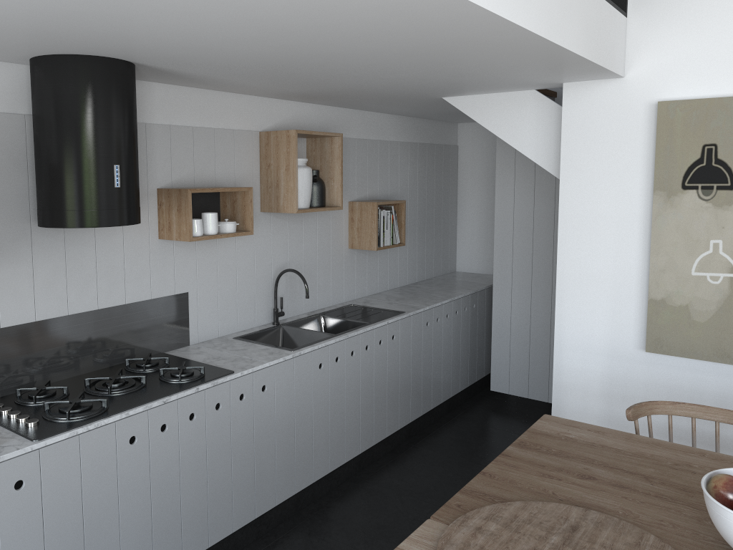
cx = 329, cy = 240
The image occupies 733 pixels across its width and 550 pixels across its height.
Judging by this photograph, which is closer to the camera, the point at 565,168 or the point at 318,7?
the point at 318,7

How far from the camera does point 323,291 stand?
442 cm

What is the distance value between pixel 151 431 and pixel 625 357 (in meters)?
2.35

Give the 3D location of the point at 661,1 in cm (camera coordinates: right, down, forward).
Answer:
(158, -114, 301)

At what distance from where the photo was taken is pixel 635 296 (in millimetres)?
3195

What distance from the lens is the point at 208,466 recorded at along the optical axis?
2.87 m

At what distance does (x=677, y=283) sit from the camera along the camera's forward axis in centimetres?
302

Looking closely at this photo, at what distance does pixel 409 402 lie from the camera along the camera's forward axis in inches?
171

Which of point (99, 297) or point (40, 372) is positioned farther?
point (99, 297)

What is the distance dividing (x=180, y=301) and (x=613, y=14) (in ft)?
8.40

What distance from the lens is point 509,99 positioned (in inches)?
144

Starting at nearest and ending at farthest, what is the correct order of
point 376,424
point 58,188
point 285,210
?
point 58,188 → point 285,210 → point 376,424

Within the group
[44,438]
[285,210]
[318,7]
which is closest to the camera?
[318,7]

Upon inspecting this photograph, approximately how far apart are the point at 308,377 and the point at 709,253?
2050mm

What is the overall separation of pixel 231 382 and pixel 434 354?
2030 millimetres

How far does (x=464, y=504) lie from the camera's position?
5.88ft

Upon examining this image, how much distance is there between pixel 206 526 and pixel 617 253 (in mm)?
2402

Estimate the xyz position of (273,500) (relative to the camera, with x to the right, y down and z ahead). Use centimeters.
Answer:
(-29, 133, 325)

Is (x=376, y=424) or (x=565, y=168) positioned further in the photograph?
(x=376, y=424)

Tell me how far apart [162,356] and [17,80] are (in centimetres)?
141

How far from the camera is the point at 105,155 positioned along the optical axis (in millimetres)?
2538

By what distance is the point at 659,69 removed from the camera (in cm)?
304

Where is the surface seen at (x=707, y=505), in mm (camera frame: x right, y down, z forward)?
(916, 639, 1532)
